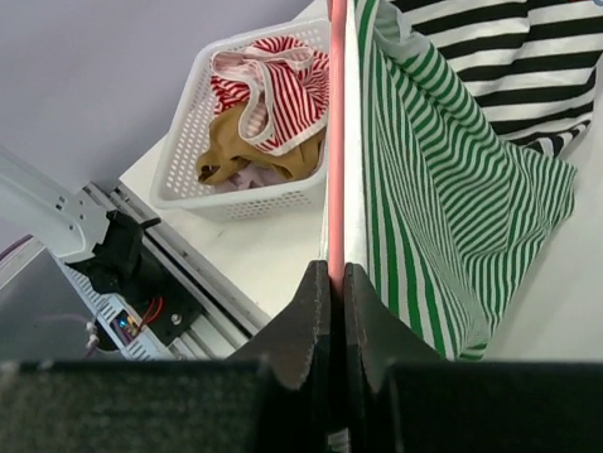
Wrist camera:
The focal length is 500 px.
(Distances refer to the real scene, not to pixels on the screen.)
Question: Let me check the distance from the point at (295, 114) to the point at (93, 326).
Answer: 42.0 cm.

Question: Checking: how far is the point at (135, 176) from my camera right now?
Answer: 90.9 cm.

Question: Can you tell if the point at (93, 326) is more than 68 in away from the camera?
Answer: Nope.

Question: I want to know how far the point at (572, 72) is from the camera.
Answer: 56.0 cm.

